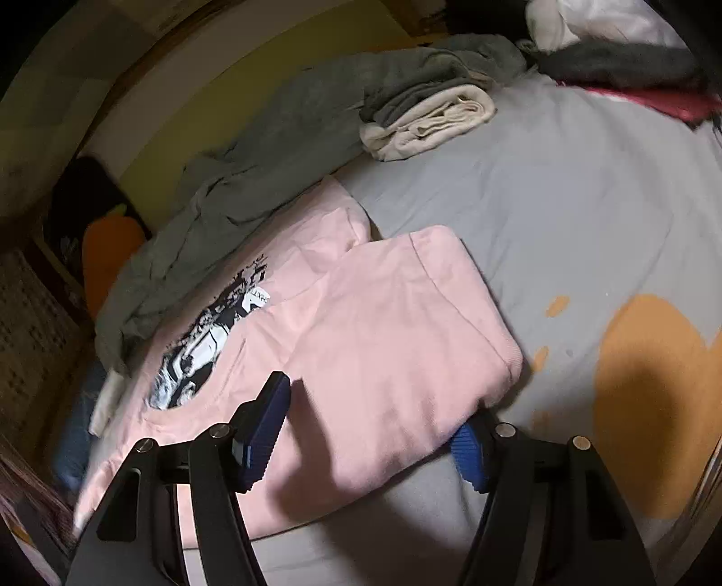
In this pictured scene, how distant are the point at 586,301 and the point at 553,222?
54 millimetres

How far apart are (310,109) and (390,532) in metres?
0.845

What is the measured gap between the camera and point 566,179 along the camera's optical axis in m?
0.128

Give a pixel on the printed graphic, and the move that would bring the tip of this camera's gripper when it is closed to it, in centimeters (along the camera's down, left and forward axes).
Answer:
(212, 343), offset (0.6, 16.0, 13.6)

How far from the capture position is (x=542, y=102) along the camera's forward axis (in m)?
0.207

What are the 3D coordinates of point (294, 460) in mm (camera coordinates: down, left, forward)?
(69, 29, 106)

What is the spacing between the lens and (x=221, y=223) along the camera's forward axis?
56.1cm

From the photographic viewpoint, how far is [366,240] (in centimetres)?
19.5

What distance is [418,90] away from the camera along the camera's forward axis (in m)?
0.274

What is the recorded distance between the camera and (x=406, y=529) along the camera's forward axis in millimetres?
75

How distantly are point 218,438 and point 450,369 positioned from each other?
0.266 ft

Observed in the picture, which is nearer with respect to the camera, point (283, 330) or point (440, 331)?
point (440, 331)

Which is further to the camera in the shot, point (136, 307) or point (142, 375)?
point (136, 307)

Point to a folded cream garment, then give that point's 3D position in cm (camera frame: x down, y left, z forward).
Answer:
(433, 122), at (-22.4, -9.0, 28.1)

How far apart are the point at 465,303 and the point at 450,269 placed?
0.076ft

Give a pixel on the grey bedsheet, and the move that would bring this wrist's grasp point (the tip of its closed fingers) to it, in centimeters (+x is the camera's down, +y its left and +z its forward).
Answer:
(564, 217), offset (-8.4, -10.9, -1.4)

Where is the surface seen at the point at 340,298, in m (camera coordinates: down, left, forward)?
(-0.003, 0.012, 0.164)

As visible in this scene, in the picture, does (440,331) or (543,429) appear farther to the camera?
(440,331)

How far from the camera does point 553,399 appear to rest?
0.076 m

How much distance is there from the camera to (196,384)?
0.230 meters
